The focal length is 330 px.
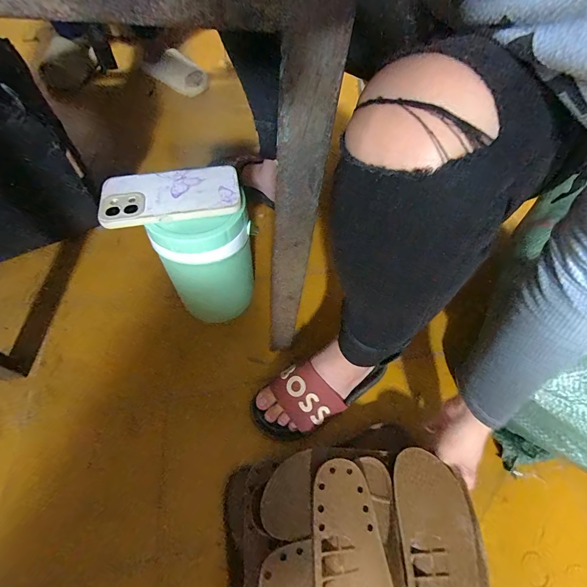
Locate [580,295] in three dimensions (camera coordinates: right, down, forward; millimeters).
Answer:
(251, 0, 277)

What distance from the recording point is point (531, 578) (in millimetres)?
465

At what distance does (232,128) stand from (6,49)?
598mm

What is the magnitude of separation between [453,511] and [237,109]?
3.827 feet

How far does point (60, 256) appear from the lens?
2.151 ft

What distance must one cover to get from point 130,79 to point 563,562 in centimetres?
152.0

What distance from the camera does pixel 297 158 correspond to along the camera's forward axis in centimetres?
23.9

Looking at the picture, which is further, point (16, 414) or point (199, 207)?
point (16, 414)

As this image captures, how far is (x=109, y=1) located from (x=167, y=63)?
3.228ft

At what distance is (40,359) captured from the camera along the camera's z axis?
57.0 cm

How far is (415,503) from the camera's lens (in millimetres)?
430

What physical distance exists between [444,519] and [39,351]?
2.099 feet

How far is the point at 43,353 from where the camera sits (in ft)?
1.881

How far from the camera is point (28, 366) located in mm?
569

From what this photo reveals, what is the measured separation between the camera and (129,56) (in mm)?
1040

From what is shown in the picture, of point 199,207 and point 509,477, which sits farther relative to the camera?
point 509,477

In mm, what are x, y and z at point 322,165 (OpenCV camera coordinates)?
(23, -100, 247)

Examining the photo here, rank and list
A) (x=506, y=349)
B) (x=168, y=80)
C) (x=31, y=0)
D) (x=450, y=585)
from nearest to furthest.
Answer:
1. (x=31, y=0)
2. (x=506, y=349)
3. (x=450, y=585)
4. (x=168, y=80)

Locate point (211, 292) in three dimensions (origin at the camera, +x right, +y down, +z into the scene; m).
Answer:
(-0.139, -0.007, 0.585)

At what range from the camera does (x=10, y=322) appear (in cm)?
59.6

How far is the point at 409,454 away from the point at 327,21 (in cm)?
47.9

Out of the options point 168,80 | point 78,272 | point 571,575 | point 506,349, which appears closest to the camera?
point 506,349

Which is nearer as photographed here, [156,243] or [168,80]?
[156,243]
